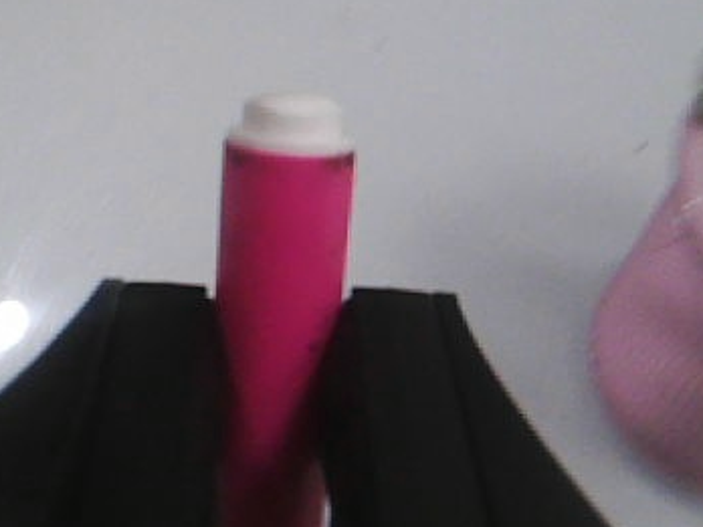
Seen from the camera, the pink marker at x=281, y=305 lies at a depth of 11 cm.
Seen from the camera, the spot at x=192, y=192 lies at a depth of 34 cm.
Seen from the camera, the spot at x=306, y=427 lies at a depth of 12 cm.
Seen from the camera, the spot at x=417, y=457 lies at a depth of 9 cm.
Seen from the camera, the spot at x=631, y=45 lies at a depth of 37 cm.
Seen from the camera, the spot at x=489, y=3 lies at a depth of 37 cm.
